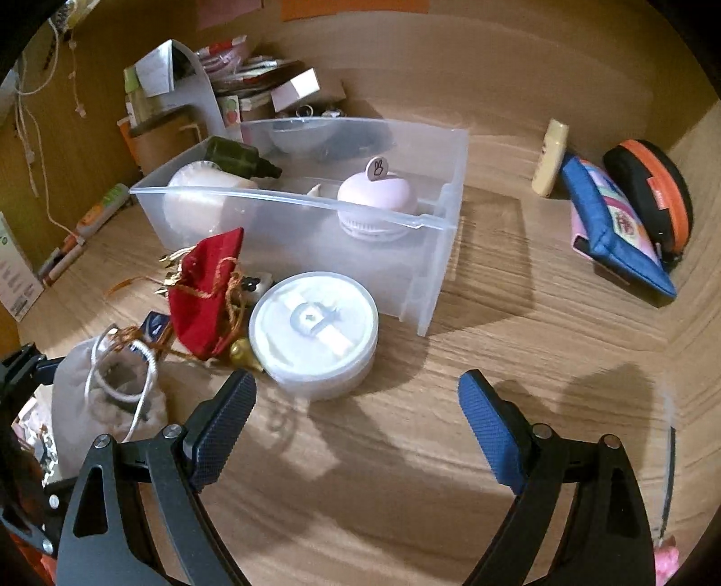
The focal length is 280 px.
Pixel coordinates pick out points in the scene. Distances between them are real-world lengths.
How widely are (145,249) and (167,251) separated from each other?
4.1 centimetres

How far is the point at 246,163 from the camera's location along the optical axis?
0.813 ft

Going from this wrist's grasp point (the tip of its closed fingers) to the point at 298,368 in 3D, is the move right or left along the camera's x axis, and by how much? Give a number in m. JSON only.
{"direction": "left", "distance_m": 0.026}

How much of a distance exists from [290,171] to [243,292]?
0.629 ft

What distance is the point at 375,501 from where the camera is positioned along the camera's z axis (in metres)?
0.102

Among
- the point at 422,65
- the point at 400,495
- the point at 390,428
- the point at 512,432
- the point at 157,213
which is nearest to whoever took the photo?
the point at 512,432

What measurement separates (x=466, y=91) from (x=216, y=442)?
399mm

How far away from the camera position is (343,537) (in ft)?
0.296

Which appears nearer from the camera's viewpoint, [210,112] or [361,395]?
[361,395]

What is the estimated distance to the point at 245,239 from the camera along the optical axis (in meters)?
0.163

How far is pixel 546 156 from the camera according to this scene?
0.780 feet

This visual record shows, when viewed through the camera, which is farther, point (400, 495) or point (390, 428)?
point (390, 428)

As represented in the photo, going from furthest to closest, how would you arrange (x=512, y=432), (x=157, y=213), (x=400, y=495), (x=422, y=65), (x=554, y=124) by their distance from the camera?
(x=422, y=65), (x=554, y=124), (x=157, y=213), (x=400, y=495), (x=512, y=432)

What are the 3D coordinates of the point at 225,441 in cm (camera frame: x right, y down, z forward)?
(-4.3, 4.7, 7.6)

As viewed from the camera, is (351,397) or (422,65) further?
(422,65)

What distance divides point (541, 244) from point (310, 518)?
273 mm

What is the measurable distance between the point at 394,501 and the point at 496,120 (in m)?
0.396

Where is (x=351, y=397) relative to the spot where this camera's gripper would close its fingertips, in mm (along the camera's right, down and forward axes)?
(-4, 14, 8)

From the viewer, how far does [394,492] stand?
0.342ft

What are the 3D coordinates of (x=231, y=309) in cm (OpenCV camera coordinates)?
(-6.6, 0.5, 13.7)

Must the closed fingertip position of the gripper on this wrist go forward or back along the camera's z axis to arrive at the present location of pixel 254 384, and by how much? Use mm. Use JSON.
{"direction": "back", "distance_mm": 23}

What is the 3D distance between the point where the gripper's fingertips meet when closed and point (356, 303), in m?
0.036

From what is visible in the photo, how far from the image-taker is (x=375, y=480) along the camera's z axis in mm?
109

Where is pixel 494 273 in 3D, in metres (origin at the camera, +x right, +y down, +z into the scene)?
(0.105, -0.020, 0.192)

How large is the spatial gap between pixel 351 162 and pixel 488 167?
0.198 metres

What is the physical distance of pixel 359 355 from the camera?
0.400ft

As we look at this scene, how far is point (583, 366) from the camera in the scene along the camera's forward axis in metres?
0.136
